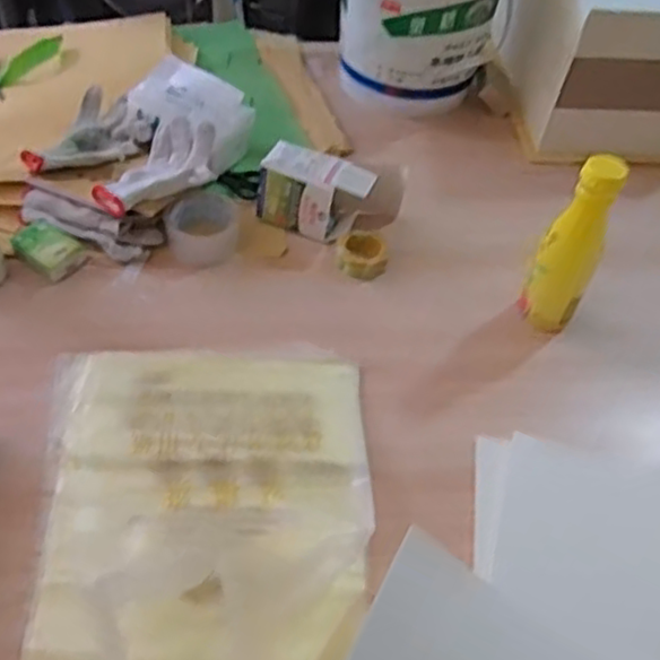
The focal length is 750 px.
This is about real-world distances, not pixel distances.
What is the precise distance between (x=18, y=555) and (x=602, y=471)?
1.886 feet

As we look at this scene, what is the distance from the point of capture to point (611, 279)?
943 mm

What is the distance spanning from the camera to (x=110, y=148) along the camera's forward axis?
38.49 inches

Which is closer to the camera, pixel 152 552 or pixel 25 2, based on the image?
pixel 152 552

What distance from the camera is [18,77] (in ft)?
3.61

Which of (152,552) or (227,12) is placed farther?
(227,12)

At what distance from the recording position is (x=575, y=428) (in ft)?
2.63

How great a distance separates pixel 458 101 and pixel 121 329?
0.66m

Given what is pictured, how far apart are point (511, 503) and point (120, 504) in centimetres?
37.6

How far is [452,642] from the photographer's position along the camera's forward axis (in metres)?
0.63

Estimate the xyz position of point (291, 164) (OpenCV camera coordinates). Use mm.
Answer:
(-48, -194, 919)

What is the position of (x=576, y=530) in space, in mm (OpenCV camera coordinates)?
(235, 194, 707)

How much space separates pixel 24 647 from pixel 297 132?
0.77 meters

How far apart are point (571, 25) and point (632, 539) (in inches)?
25.95

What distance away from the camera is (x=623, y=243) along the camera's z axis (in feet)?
3.27

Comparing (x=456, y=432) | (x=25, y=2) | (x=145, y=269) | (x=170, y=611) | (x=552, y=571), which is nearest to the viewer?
(x=170, y=611)

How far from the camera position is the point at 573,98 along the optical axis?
1.06m

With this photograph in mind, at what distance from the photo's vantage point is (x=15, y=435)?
74.1 centimetres

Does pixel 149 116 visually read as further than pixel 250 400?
Yes

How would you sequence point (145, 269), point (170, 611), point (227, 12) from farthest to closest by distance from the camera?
1. point (227, 12)
2. point (145, 269)
3. point (170, 611)

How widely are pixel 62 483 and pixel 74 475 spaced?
0.01 metres

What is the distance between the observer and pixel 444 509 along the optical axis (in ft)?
2.34

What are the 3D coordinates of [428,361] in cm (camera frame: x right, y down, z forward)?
(10.9, 3.8, 83.3)
